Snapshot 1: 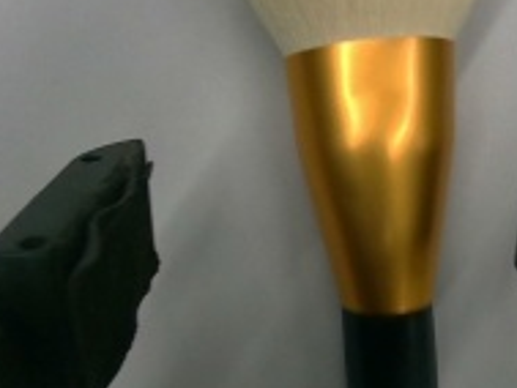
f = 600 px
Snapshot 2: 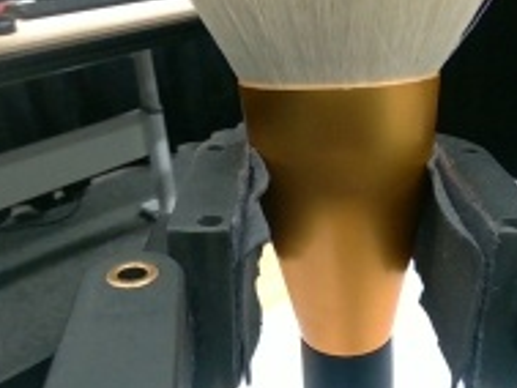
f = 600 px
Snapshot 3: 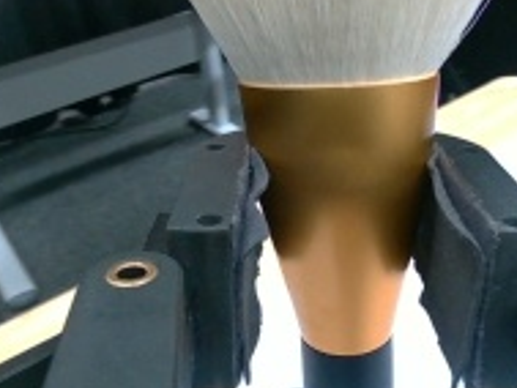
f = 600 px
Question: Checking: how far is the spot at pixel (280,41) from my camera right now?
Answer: around 8.2 cm

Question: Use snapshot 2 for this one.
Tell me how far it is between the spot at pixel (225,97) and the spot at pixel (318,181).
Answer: around 233.0 cm

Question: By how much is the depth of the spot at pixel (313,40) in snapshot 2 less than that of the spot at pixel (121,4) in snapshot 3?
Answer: 168.5 cm

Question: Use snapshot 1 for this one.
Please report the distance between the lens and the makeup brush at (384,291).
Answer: around 10.2 cm

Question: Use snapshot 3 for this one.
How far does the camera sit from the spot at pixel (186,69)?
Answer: around 236.0 cm

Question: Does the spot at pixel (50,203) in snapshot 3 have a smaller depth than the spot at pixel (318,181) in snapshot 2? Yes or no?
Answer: no

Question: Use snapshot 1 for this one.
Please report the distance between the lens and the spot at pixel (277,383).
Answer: around 11.9 cm

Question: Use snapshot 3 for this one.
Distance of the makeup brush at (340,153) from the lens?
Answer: around 8.6 cm

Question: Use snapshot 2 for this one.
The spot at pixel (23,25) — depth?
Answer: around 133.2 cm

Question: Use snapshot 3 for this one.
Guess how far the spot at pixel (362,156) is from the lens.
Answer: around 8.6 cm

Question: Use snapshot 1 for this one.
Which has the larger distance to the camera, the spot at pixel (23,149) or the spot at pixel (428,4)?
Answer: the spot at pixel (23,149)

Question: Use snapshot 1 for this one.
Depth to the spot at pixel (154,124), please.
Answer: around 11.9 cm

